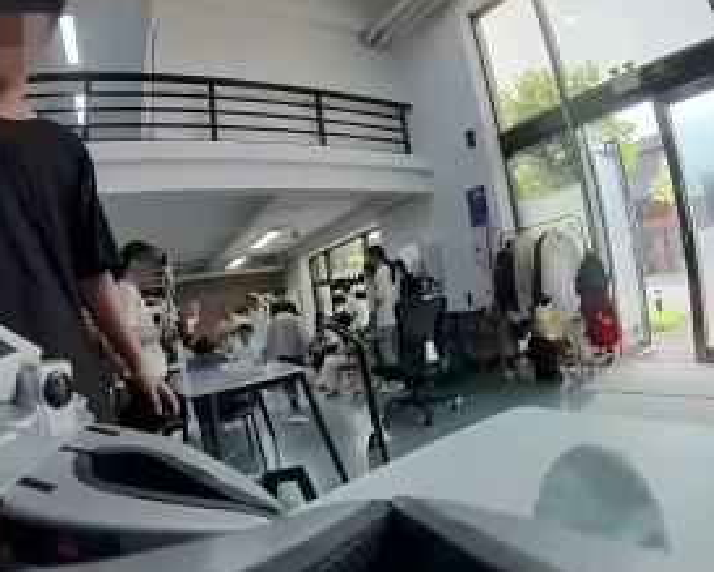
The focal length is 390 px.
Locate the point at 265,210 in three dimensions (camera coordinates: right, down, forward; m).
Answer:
(-1.161, -0.960, 4.920)

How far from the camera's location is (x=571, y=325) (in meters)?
3.314

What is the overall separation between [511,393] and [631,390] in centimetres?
101.4

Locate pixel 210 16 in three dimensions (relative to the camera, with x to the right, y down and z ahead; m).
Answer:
(-1.634, -2.934, 3.763)

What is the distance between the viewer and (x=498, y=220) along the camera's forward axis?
13.178ft

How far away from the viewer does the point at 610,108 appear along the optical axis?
3.020 m

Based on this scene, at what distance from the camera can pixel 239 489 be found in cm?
15.1

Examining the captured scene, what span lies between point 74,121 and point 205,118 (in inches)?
49.61

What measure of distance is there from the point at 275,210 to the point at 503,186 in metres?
2.817

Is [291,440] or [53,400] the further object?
[291,440]

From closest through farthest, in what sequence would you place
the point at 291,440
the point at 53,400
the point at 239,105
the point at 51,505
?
the point at 51,505
the point at 53,400
the point at 291,440
the point at 239,105

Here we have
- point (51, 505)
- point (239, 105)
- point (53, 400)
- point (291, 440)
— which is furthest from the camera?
point (239, 105)

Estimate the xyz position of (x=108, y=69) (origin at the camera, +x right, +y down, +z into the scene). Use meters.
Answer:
(-2.479, -2.146, 3.339)

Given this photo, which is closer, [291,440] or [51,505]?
[51,505]

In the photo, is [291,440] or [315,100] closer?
[291,440]

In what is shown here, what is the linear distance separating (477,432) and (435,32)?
5.108m

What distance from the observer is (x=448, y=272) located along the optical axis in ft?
15.424

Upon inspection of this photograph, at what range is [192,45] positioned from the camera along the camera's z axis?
3.688 m

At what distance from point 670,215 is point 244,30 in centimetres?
474.3

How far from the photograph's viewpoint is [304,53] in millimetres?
4323

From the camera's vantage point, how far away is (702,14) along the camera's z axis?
214.8 centimetres

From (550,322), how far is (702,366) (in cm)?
141.4

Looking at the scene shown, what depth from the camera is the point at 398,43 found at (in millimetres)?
4964
